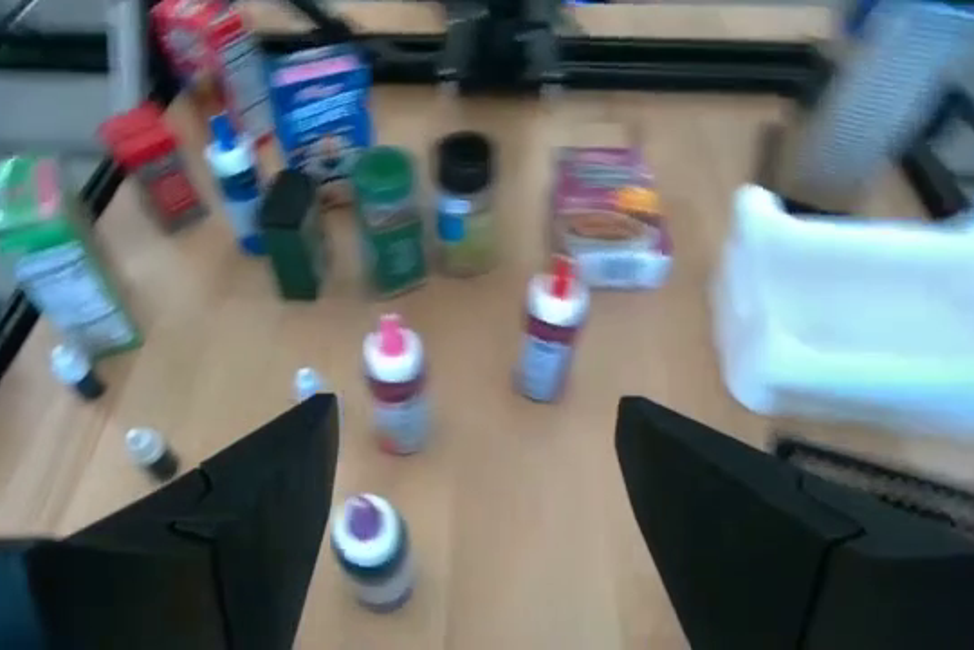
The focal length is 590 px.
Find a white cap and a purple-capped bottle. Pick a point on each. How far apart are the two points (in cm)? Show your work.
White cap: pixel (145, 439), depth ≈ 34.1 cm
Purple-capped bottle: pixel (368, 529), depth ≈ 24.7 cm
Gap in the image plane ≈ 14.1 cm
Depth gap = 34.1 - 24.7 = 9.4 cm
Straight-line distance = sqrt(gap in the image plane^2 + depth gap^2) = sqrt(14.1^2 + 9.4^2) = 16.9 cm
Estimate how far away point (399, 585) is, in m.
0.289
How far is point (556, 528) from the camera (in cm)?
34.3
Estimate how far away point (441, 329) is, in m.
0.432
